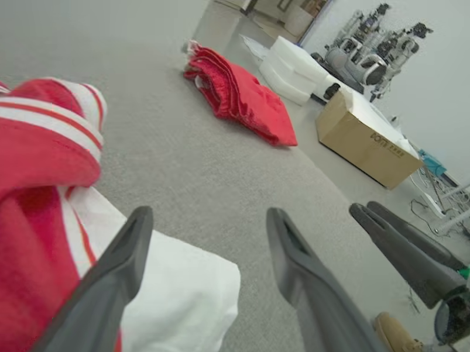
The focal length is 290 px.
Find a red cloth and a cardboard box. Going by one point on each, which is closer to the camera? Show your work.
Red cloth: pixel (244, 102), depth ≈ 35.8 cm
Cardboard box: pixel (354, 130), depth ≈ 159.1 cm
Depths: 35.8 < 159.1
Closer to the camera: red cloth
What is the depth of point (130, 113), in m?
0.277
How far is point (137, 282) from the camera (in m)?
0.084
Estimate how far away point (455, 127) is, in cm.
281.6
